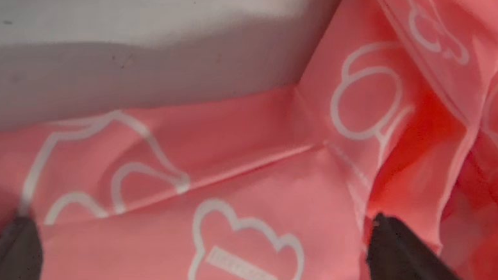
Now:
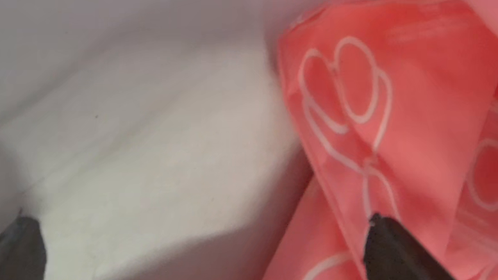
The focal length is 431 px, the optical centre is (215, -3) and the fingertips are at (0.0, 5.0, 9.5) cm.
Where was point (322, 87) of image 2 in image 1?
out of view
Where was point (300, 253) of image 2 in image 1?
[344, 37]
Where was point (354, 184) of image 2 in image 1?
out of view
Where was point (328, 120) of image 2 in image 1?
out of view
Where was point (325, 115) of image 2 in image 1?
out of view
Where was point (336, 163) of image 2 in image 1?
out of view
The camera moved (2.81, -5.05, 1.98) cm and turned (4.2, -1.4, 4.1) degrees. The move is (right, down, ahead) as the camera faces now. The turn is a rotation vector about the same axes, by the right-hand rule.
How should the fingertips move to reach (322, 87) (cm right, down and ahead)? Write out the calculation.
Same point in image 1: out of view, so can't triangulate
Depth by eye: about 13.1 cm
Right of the camera = (x - centre x) * depth / focal length = (322 - 215) * 13.1 / 431 = 3.3 cm
Down from the camera = (y - centre y) * depth / focal length = (87 - (-3)) * 13.1 / 431 = 2.7 cm
From the fingertips = (right, down, depth) - fingertips = (3.3, 2.7, 13.1) - (0.0, 5.0, 9.5) = (3.3, -2.3, 3.6) cm
Between the fingers? no
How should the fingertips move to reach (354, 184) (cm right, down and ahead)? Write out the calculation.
Same point in image 1: out of view, so can't triangulate
Depth by eye: about 13.0 cm
Right of the camera: about 4.2 cm
Down from the camera: about 5.3 cm
From the fingertips = (right, down, depth) - fingertips = (4.2, 5.3, 13.0) - (0.0, 5.0, 9.5) = (4.2, 0.3, 3.5) cm
Between the fingers? no
